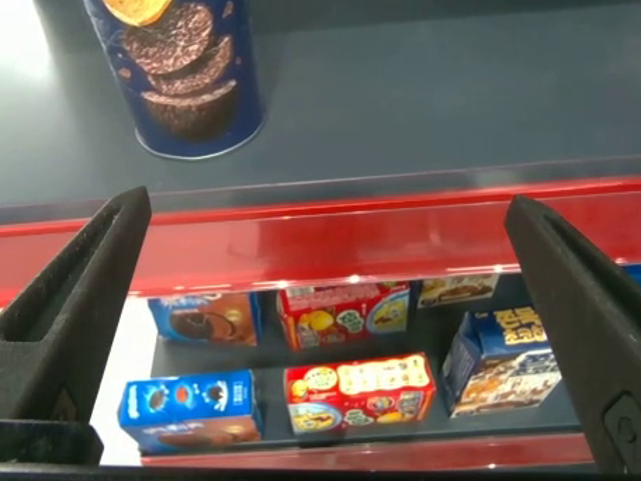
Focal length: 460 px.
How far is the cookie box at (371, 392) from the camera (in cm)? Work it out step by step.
Real size ≈ 14.5 cm
Edge pixels: (288, 402), (433, 385)
Size in the image = √((433 − 288)² + (402 − 385)²) = 146 px
Distance from the camera = focal length × real size ÷ size in the image = 460 × 14.5 ÷ 146 = 45.7 cm
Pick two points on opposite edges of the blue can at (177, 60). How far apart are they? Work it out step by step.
Real size ≈ 5.8 cm
Edge pixels: (114, 70), (252, 49)
Size in the image = √((252 − 114)² + (70 − 49)²) = 140 px
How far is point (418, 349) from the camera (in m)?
0.558
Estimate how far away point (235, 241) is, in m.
0.202
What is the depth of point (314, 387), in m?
0.458
